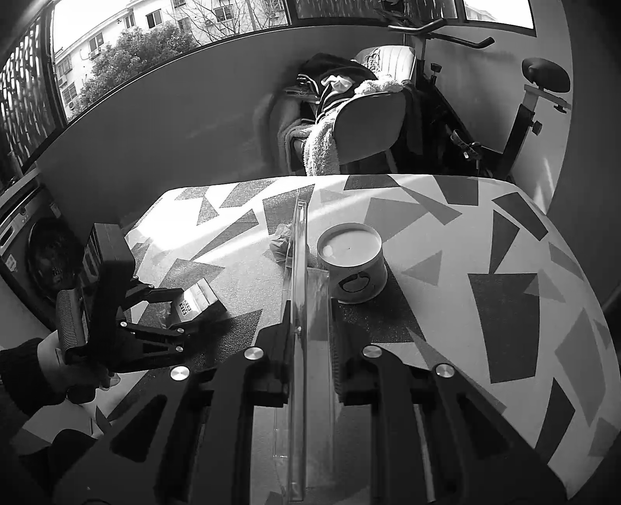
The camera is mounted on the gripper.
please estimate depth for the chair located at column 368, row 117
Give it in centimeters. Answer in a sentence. The chair located at column 368, row 117 sits 71.4 cm from the camera.
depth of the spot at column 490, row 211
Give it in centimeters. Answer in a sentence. The distance between the lens and the spot at column 490, row 211 is 32.3 cm.
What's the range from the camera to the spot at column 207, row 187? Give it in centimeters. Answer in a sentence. The photo places the spot at column 207, row 187 at a depth of 58.4 cm.
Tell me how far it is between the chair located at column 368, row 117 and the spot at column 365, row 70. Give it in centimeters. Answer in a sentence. The 3D distance between the chair located at column 368, row 117 and the spot at column 365, row 70 comes to 28.4 cm.
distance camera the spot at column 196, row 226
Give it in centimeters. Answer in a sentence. The camera sees the spot at column 196, row 226 at a depth of 44.6 cm.
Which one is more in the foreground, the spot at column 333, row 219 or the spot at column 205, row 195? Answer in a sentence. Looking at the spot at column 333, row 219 and the spot at column 205, row 195, the camera sits closer to the spot at column 333, row 219.
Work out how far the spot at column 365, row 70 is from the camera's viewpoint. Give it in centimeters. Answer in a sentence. The distance from the camera to the spot at column 365, row 70 is 75.9 cm.
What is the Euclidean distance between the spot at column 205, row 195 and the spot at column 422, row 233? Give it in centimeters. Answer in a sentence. The spot at column 422, row 233 lies at a distance from the spot at column 205, row 195 of about 49.5 cm.
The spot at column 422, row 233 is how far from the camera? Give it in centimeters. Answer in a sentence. The spot at column 422, row 233 sits 31.8 cm from the camera.
